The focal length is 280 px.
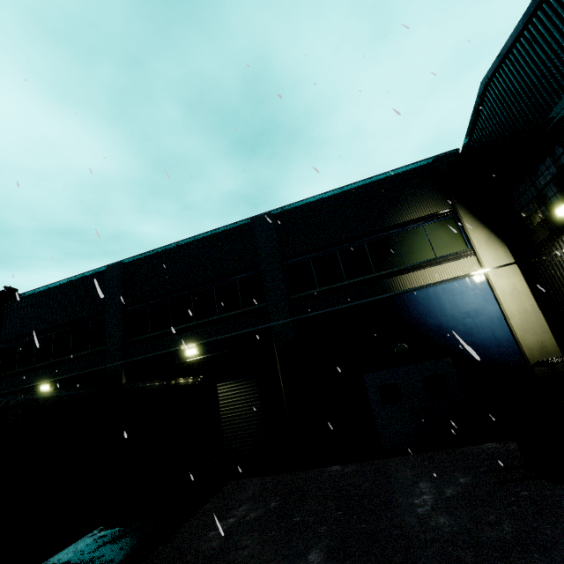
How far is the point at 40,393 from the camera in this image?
16.7ft

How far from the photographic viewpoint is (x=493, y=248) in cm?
998

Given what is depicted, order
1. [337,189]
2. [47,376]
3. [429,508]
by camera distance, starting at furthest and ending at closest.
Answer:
[47,376] > [337,189] > [429,508]

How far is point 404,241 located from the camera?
11.2m

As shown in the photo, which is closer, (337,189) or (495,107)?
(495,107)

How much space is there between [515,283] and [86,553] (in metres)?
14.5

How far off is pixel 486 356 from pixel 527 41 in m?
8.88

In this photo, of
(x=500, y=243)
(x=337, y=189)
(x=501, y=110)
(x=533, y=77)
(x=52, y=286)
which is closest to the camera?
(x=533, y=77)

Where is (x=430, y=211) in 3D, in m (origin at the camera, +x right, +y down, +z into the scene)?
(5.85, -2.79, 11.10)

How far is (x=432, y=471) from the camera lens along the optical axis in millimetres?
7367

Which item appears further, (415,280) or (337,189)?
(337,189)

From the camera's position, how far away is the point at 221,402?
11492mm

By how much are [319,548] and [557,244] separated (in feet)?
32.0

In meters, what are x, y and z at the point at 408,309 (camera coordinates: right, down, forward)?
(4.64, 1.02, 10.34)

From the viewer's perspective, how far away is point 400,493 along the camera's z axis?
6605mm

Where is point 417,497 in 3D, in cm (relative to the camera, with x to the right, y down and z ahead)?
(300, 477, 625)

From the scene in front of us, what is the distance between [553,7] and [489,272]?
6880 mm

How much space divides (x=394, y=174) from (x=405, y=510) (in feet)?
37.1

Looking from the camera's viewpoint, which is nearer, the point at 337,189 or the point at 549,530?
the point at 549,530

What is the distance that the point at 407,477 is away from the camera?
7.37m

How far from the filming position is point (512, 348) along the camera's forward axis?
922 cm

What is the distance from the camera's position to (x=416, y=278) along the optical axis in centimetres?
1057

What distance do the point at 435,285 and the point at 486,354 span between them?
8.95 feet
